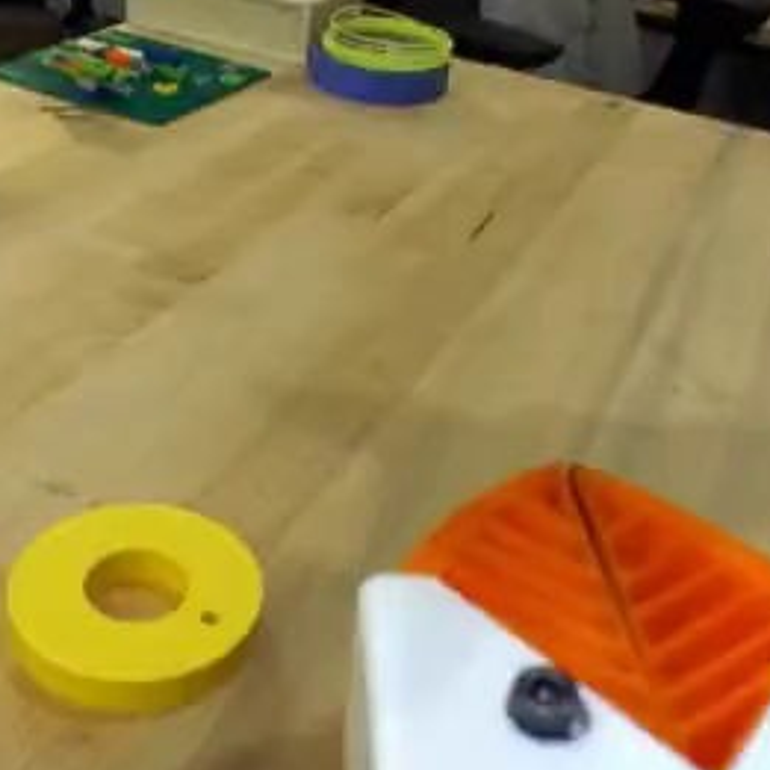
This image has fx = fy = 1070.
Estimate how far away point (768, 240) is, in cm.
71.4
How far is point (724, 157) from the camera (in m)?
0.835
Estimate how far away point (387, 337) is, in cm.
55.9
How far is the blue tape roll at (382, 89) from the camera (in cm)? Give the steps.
Actual size ≈ 11.2 cm
Edges: (308, 68), (445, 91)
Apparent size = √((445 - 308)² + (91 - 68)²) = 139 px
Distance from the camera = focal length · actual size / apparent size = 1070 · 11.2 / 139 = 86.2 cm
